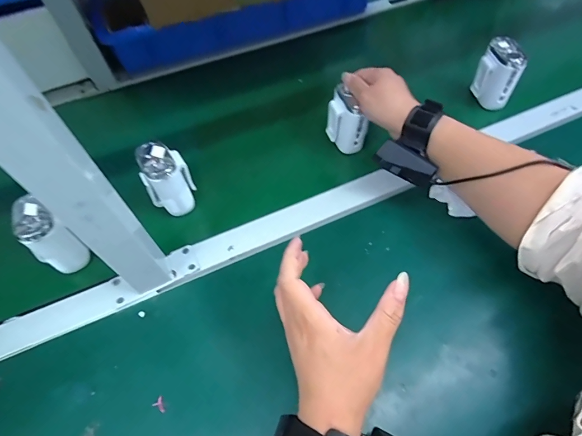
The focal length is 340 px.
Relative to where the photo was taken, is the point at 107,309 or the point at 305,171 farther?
the point at 305,171

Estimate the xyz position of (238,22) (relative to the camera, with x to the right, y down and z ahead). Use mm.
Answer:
(-100, -374, 661)

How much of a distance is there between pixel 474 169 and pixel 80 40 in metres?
0.638

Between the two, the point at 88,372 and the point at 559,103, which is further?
the point at 559,103

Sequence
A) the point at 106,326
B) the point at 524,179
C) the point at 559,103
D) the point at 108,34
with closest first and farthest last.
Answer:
1. the point at 524,179
2. the point at 106,326
3. the point at 559,103
4. the point at 108,34

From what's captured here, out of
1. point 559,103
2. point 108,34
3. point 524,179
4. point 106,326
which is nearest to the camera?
point 524,179

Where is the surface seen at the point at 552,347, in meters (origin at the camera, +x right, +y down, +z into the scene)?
(0.246, 0.122, 0.317)

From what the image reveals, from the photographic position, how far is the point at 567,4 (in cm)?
96.5

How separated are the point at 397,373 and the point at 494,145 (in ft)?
0.869

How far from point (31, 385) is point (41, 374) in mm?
12

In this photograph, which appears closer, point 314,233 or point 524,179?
point 524,179

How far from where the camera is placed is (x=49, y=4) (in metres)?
0.529

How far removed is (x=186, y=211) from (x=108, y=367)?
7.83 inches

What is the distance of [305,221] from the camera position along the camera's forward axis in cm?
44.7

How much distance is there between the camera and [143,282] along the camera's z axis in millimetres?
372

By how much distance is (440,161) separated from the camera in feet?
1.353

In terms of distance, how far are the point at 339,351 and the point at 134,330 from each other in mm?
242

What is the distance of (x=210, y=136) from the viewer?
65.2 centimetres

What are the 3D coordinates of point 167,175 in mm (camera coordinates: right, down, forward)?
(-145, -50, 408)

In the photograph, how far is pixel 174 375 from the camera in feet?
1.170

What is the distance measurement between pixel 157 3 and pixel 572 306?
693 millimetres

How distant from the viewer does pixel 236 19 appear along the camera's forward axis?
25.83 inches

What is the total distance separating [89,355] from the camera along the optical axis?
0.364 meters
